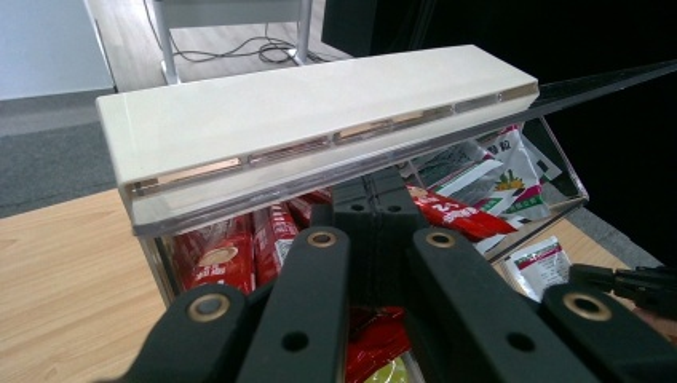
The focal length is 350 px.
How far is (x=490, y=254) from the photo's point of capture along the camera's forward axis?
0.642ft

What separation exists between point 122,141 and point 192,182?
34 mm

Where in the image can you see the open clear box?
[564,166]

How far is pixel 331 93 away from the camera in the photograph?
193 millimetres

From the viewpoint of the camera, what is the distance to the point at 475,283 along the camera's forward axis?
0.207ft

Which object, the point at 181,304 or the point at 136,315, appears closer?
the point at 181,304

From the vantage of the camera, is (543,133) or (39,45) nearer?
(543,133)

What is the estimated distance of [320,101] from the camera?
18.4cm

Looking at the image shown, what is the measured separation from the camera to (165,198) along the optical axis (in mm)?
116

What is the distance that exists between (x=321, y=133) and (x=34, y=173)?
58.24 inches

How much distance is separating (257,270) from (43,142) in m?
1.608

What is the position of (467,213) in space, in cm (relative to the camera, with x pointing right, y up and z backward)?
(5.7, -0.9, -15.5)

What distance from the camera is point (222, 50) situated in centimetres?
208.6

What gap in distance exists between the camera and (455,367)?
57 millimetres

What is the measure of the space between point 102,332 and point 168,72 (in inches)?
65.43

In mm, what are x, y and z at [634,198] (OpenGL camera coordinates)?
(902, -21, -1046)

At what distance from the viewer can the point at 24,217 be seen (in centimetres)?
38.8

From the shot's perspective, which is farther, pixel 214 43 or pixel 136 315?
pixel 214 43
